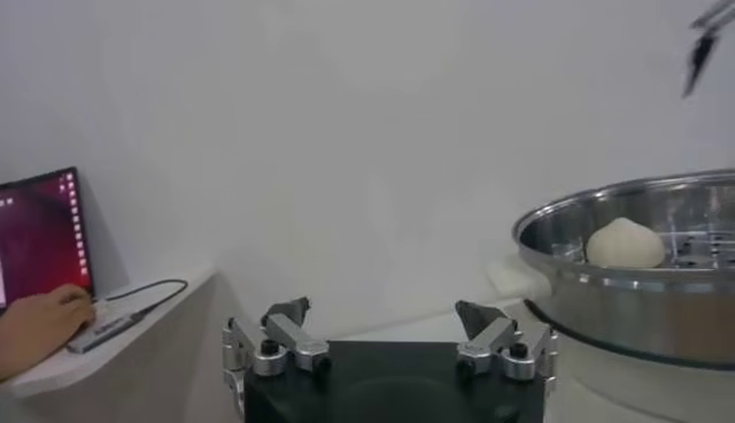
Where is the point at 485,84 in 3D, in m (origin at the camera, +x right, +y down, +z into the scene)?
(0.198, -0.219, 0.644)

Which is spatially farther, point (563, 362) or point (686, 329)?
point (563, 362)

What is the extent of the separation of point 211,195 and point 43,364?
358 mm

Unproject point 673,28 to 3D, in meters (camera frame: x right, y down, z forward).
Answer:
(0.487, -0.295, 0.599)

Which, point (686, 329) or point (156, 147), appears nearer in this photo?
point (686, 329)

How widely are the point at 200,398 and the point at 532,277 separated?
75.4 centimetres

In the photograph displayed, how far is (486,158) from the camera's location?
0.67m

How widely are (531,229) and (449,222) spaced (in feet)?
0.80

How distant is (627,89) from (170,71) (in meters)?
0.79

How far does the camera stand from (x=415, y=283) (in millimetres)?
723

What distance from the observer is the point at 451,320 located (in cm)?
69.0

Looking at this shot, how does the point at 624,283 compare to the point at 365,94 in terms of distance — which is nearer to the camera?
the point at 624,283

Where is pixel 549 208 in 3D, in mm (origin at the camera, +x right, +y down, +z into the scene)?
(231, -6, 482)

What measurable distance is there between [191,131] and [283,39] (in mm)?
236

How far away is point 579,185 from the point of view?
2.182 ft

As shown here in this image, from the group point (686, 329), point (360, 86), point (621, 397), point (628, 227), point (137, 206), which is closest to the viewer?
point (686, 329)

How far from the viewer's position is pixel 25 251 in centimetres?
69.4

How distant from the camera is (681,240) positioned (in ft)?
1.45

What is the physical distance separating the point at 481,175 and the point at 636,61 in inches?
12.06

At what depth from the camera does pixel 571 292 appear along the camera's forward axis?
0.32 metres

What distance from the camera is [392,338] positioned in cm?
68.4

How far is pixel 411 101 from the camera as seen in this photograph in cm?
65.9

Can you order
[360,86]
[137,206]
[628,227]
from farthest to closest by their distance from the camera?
[137,206]
[360,86]
[628,227]
